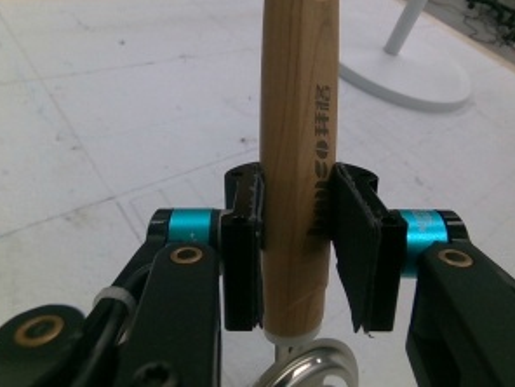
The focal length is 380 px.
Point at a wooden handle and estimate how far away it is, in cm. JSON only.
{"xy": [300, 6], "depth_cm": 9.4}
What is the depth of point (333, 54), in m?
0.098
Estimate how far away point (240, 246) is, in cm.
7.6
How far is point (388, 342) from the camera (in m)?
0.202
